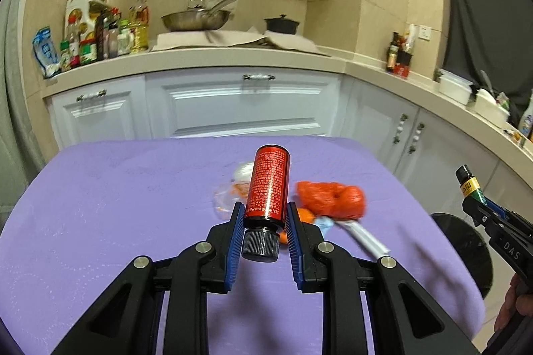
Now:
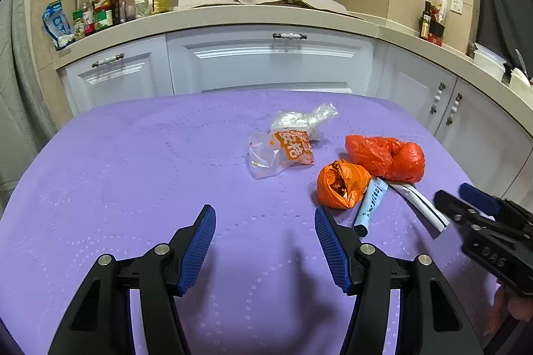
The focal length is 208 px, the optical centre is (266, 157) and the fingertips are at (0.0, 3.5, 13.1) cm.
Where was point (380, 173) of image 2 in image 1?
[325, 213]
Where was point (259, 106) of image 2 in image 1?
[227, 153]
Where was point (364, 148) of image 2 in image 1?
[309, 194]
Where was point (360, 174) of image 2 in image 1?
[305, 216]
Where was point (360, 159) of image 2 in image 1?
[306, 203]
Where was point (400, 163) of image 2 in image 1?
[342, 204]
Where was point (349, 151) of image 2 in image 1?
[299, 195]
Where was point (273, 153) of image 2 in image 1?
[234, 200]
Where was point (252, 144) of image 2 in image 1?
[217, 192]
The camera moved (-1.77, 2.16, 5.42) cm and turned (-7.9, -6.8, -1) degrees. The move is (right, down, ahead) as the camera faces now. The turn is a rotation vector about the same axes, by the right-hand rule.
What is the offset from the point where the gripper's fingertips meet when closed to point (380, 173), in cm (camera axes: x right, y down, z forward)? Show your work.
In image 1: (325, 213)
Lens distortion: too large to triangulate
Depth by eye: about 19.8 cm
Right of the camera: about 12.3 cm
Down from the camera: about 1.6 cm
Offset = (right, down, depth) - fingertips = (12.3, 1.6, 19.8) - (0.0, 3.5, 13.1) = (12.3, -1.9, 6.7) cm
If I closed now, would that point be between the fingertips? no
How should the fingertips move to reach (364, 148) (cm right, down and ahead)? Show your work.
In image 1: (309, 194)
Lens distortion: too large to triangulate
Depth by eye: about 20.3 cm
Right of the camera: about 10.4 cm
Down from the camera: about -1.0 cm
Offset = (right, down, depth) - fingertips = (10.4, -1.0, 20.3) - (0.0, 3.5, 13.1) = (10.4, -4.5, 7.2) cm
If I closed now, would that point be between the fingertips? no
